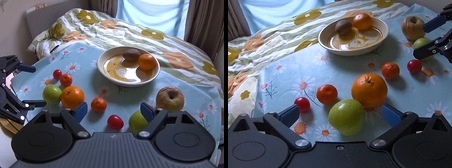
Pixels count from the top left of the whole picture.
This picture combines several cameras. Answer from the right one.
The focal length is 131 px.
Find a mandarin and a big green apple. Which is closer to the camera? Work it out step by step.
Mandarin: at (326, 94), depth: about 22.3 cm
Big green apple: at (346, 117), depth: about 16.9 cm
Comparison: 16.9 < 22.3
Answer: big green apple
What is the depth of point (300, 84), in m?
0.29
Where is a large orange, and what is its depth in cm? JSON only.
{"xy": [369, 90], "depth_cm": 19.0}
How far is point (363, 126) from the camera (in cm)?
19.8
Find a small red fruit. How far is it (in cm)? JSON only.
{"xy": [302, 104], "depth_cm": 22.7}
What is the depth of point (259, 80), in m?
0.32
